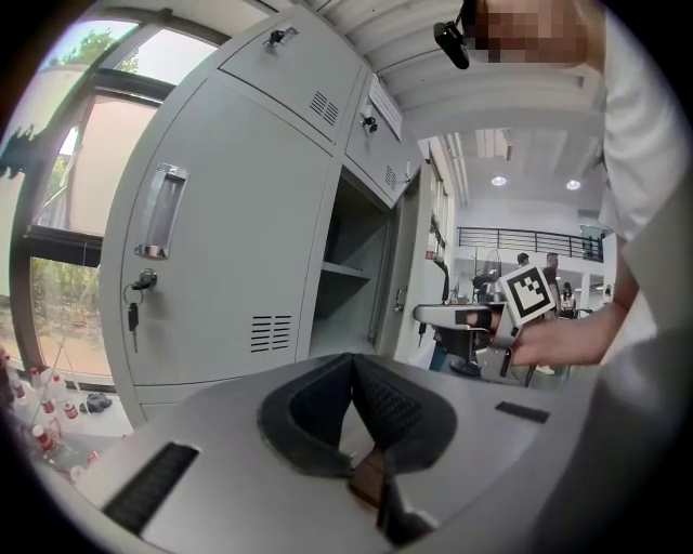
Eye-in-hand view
(1) In terms of distance from the camera, does the closed locker at (216, 239) exceed the spot at (319, 310)? True or false?
Solution: false
(2) If I'm looking through this camera, how far away is the spot at (356, 170)? A rough figure will do.
Solution: It's 14 inches away.
(3) What's the distance from my viewpoint to the spot at (446, 222)? A rough figure will do.
Solution: About 195 inches from the camera.
(4) Checking: how far is the spot at (278, 276) from my camera right now? A rough figure will do.
Solution: Depth: 10 inches.
(5) What's the depth to the spot at (479, 196)? A rough figure will do.
Solution: It's roughly 166 inches from the lens.
(6) How far apart, point to point, are the spot at (278, 276) and the closed locker at (216, 239)? A rough figure will do.
Solution: It comes to 4 inches.
